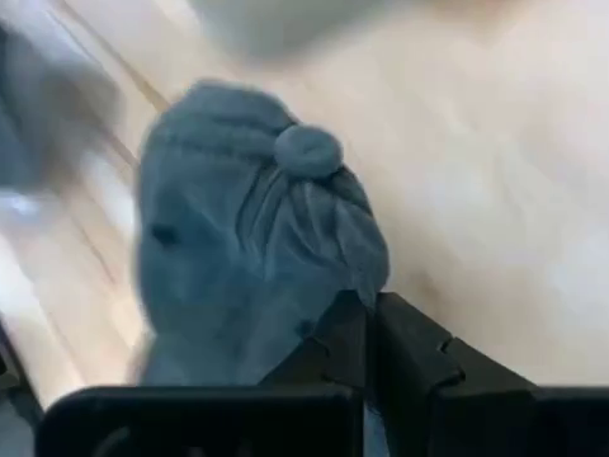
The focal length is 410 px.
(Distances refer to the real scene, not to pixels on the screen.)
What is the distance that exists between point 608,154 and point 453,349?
6.65 inches

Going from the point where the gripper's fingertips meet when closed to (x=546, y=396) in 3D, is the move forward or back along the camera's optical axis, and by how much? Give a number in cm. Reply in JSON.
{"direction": "back", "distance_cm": 7.4}

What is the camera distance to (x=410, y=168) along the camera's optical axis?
22.2 centimetres

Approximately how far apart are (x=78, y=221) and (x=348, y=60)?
0.243 m

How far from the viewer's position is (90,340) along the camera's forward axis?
30.8 cm

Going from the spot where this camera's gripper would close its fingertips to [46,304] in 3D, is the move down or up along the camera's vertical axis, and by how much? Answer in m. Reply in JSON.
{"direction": "down", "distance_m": 0.041}

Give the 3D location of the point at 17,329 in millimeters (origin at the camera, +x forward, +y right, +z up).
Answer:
(347, -235, -83)

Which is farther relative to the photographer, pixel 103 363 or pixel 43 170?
pixel 43 170

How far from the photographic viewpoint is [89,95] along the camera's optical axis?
1.161 feet

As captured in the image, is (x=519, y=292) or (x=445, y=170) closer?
(x=519, y=292)

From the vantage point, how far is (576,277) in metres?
0.179

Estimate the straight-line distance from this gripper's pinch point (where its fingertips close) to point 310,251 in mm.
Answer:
21

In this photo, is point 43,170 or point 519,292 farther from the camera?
point 43,170

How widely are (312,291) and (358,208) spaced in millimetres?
27

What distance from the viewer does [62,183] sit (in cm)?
35.0

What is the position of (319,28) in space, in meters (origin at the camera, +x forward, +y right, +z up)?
(0.261, 0.010, 0.127)

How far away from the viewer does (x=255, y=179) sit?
0.414ft

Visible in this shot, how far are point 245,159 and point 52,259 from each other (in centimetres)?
28.7

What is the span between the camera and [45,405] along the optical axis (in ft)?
1.046

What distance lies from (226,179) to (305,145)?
1.11 inches

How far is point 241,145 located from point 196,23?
23.2 cm

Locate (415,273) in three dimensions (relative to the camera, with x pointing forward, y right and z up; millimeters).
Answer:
(212, 58, -24)

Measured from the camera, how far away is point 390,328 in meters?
0.080

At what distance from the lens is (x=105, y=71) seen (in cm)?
35.0

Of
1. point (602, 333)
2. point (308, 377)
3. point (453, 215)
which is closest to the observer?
point (308, 377)

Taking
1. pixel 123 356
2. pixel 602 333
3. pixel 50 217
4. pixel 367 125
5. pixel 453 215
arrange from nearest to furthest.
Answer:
1. pixel 602 333
2. pixel 453 215
3. pixel 367 125
4. pixel 123 356
5. pixel 50 217

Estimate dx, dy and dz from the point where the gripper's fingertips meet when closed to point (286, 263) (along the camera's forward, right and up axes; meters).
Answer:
(0.014, -0.022, 0.009)
